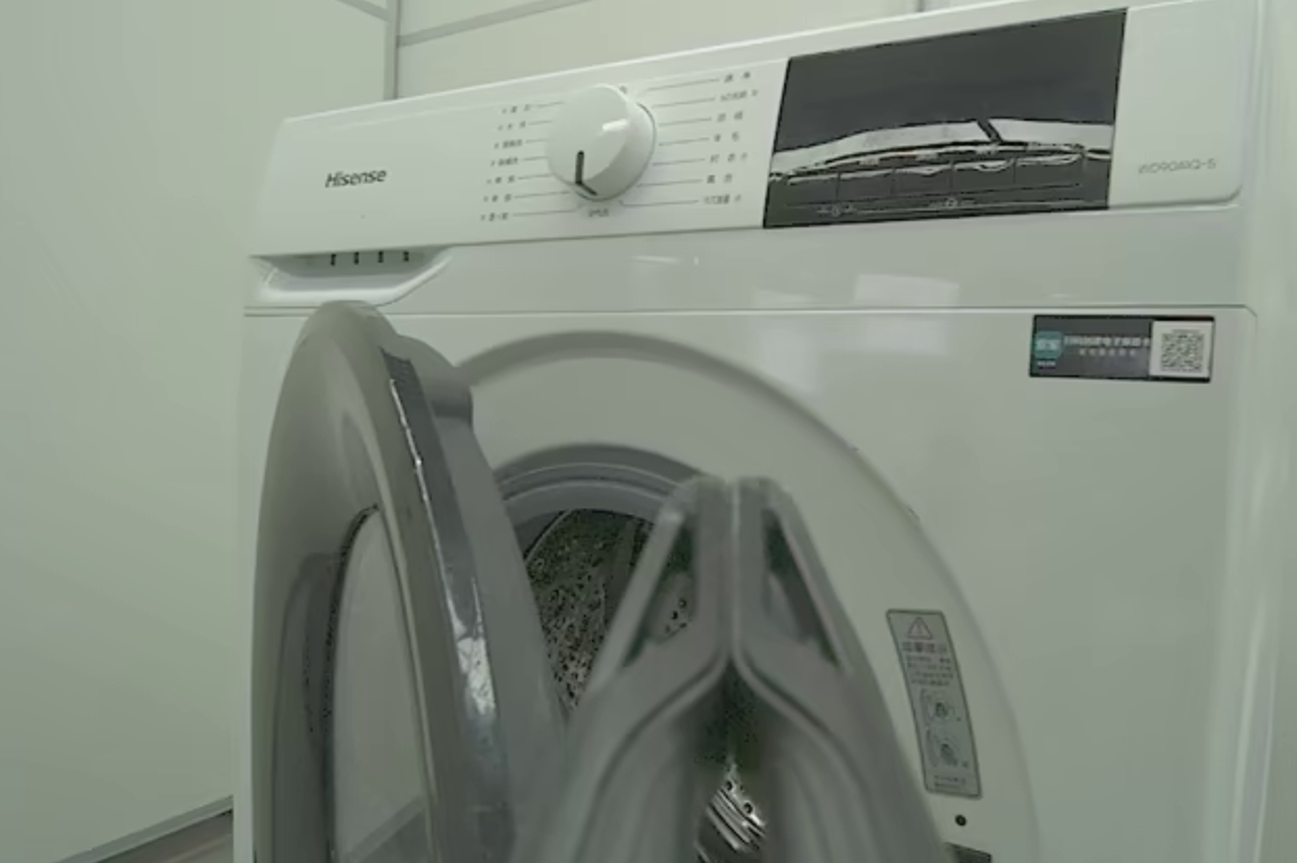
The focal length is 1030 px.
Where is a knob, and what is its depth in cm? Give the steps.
Location: (603, 128)
Endpoints: (571, 185), (629, 98)
Size in the image = sqrt((629 - 571)**2 + (185 - 98)**2) = 105 px
Actual size ~ 3.9 cm
Depth = focal length * actual size / size in the image = 1030 * 3.9 / 105 = 38.3 cm
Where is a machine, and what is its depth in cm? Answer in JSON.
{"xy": [853, 263], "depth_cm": 33.9}
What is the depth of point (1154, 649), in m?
0.35
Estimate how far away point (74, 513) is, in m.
1.01
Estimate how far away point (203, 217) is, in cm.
105.3
